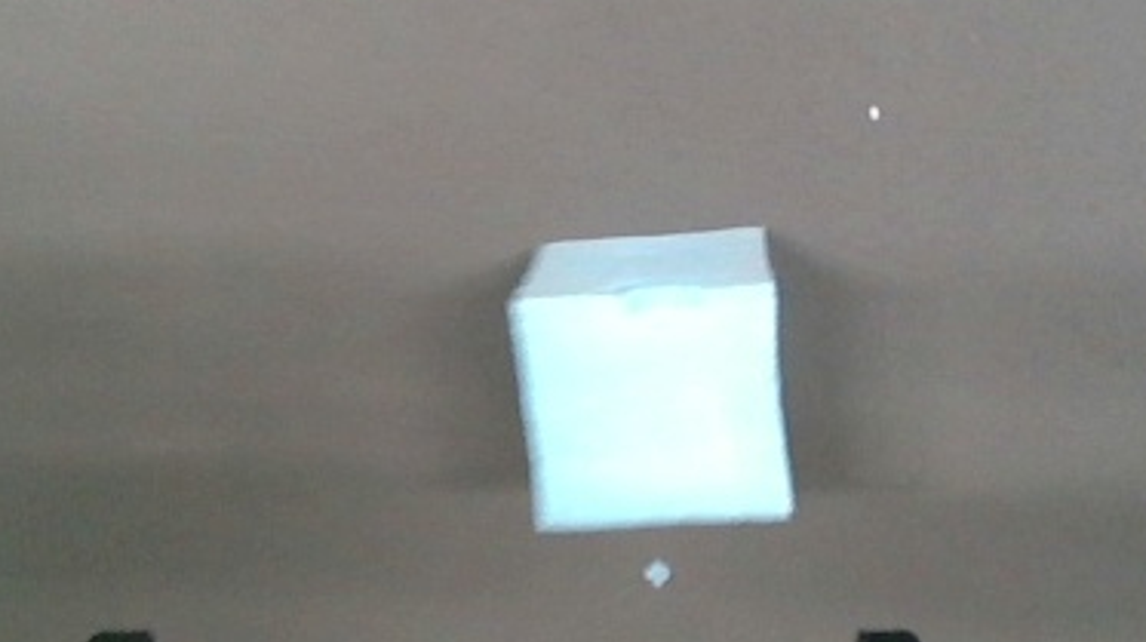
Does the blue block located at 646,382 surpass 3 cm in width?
yes
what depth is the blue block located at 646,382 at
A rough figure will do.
approximately 29 cm
